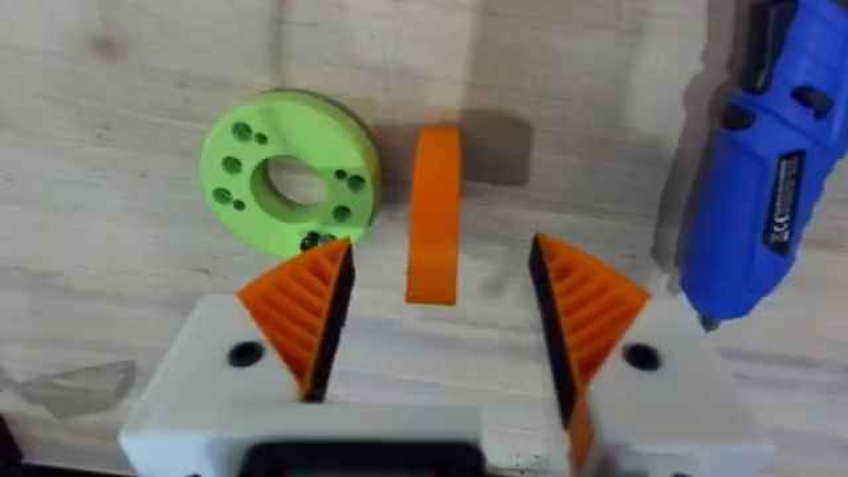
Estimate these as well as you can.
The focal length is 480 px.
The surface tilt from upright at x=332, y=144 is 89 degrees.
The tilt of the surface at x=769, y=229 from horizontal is 8 degrees.
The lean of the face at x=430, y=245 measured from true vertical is 36 degrees.
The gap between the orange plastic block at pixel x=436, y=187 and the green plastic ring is 2.2 cm.
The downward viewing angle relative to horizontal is 57 degrees.
